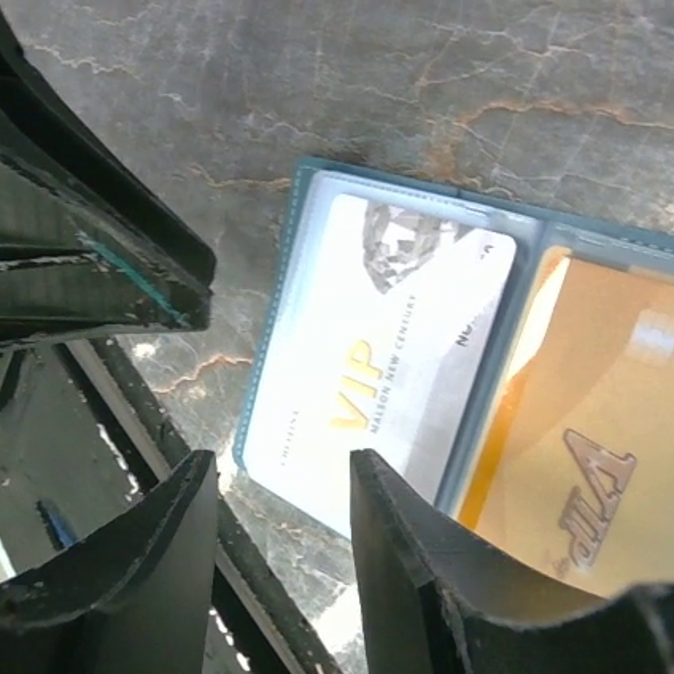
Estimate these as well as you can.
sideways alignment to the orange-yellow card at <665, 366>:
77mm right.
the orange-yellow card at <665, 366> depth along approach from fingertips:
9mm.
